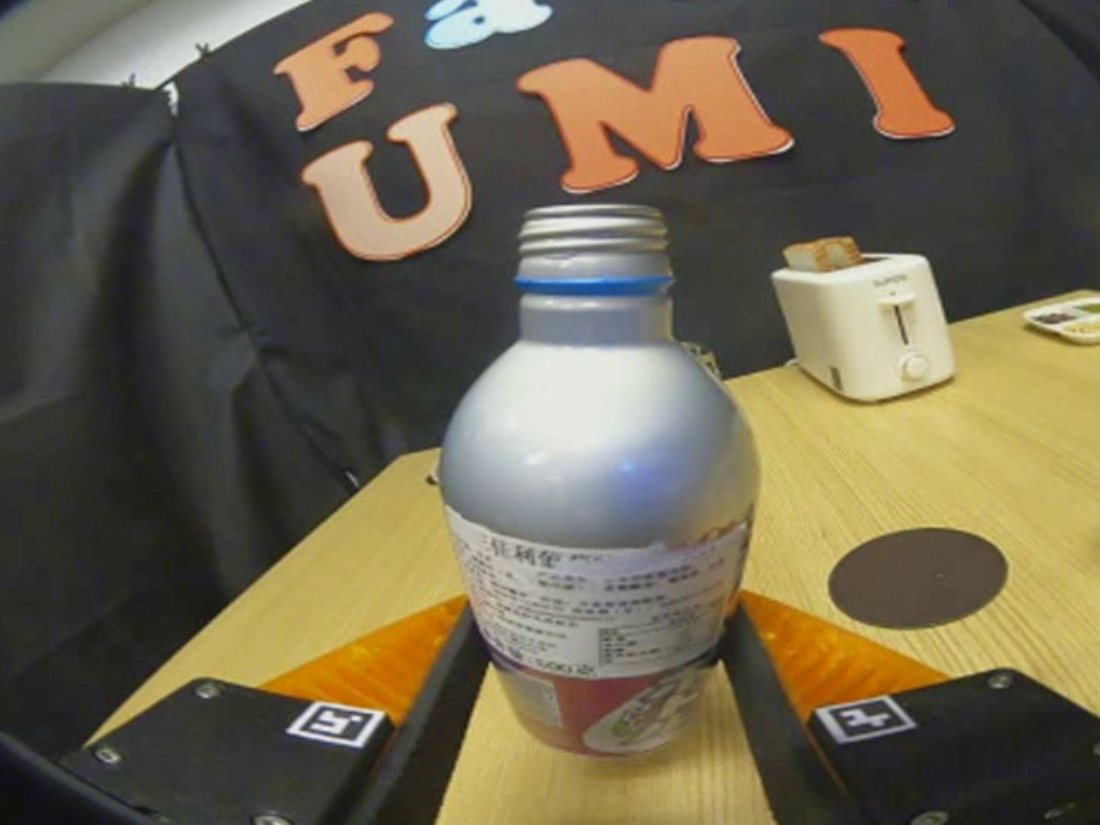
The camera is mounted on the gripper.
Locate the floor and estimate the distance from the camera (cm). Not found
Locate a white toaster and estimate the distance from the camera (cm). 868,322, 44.6 centimetres
Give the pixel coordinates of a round dark coaster. 918,576
Point to the silver metal bottle. 598,468
At which pixel can you see a wooden table, and how far away, in cm? 1021,451, 29.5 centimetres
